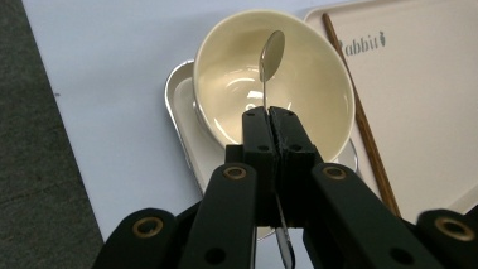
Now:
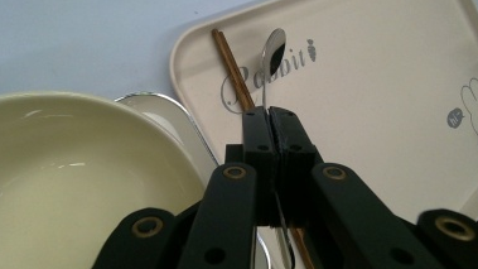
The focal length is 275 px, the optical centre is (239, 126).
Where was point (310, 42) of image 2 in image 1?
[382, 33]
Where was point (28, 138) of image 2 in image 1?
[251, 42]
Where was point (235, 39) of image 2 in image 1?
[336, 22]
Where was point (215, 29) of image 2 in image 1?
[325, 14]
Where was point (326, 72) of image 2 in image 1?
[391, 55]
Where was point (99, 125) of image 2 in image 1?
[288, 40]
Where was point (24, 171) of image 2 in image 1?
[232, 67]
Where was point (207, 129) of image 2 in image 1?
hidden
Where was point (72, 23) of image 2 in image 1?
out of view
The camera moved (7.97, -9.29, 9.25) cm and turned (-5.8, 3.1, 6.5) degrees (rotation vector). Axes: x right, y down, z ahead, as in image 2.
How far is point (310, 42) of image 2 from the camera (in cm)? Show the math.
Same point in image 1: (382, 33)
Lens distortion: small
Without the rotation = (382, 33) rotated by (5.8, -3.1, -6.5) degrees = (356, -12)
Parallax in y = -12 - 42 = -54 px
Pixels from centre = -12 - 126 = -138 px
Depth = (focal length × move down - pixels from centre × move ahead) / parallax = (275 × (-9.29) - (-138) × 9.25) / (-54) = (-2554.75 - (-1276.5)) / (-54) = -1278.25 / (-54) = 23.7 cm
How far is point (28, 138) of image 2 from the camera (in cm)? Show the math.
Same point in image 1: (251, 42)
Lens distortion: small
Without the rotation = (251, 42) rotated by (5.8, -3.1, -6.5) degrees = (225, 11)
Parallax in x = 225 - 28 = 197 px
Pixels from centre = 225 - 239 = -14 px
Depth = (focal length × move right - pixels from centre × move ahead) / parallax = (275 × 7.97 - (-14) × 9.25) / 197 = (2191.75 - (-129.5)) / 197 = 2321.25 / 197 = 11.8 cm
